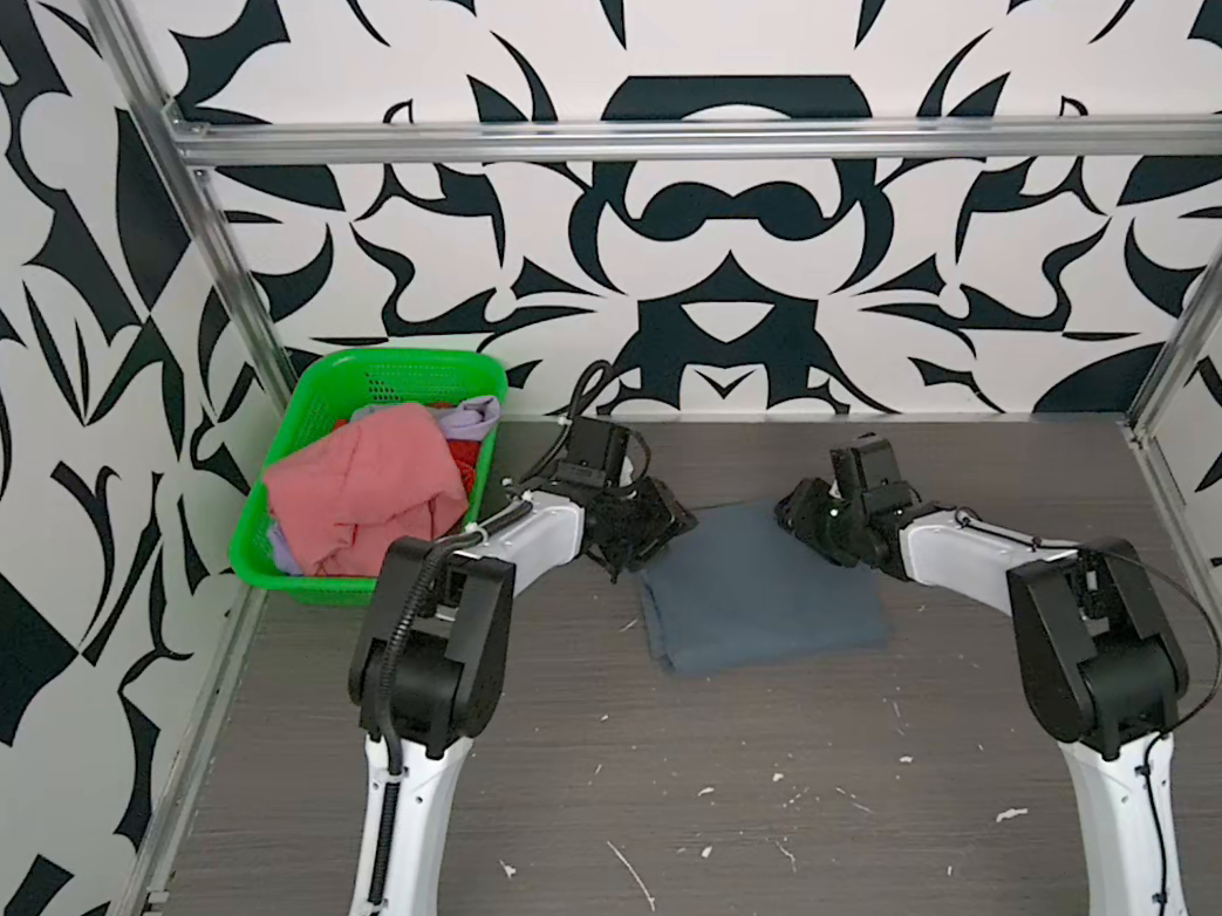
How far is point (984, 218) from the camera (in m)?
1.051
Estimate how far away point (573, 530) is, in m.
0.797
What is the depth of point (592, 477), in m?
0.882
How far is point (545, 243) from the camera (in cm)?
107.5
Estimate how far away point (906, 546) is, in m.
0.802
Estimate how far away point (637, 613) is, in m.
1.030
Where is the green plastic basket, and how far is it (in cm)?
(338, 383), 117.7 cm
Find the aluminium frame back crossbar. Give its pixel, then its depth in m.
(1043, 128), 0.979 m
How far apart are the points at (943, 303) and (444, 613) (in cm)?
80.2
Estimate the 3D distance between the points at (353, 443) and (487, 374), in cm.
22.9
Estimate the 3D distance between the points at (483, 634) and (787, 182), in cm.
66.6
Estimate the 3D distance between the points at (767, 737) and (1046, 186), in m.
0.701
